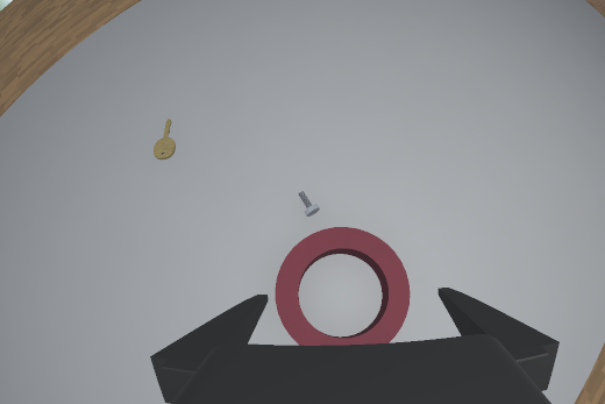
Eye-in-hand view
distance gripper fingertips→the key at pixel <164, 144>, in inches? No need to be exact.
10in.
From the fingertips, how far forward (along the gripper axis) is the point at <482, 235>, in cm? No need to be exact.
The point at <482, 235> is 15cm ahead.
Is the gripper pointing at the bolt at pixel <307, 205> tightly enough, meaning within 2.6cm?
No
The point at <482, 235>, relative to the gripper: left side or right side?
Right, no doubt.
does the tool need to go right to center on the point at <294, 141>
No
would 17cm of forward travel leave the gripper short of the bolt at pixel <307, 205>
No
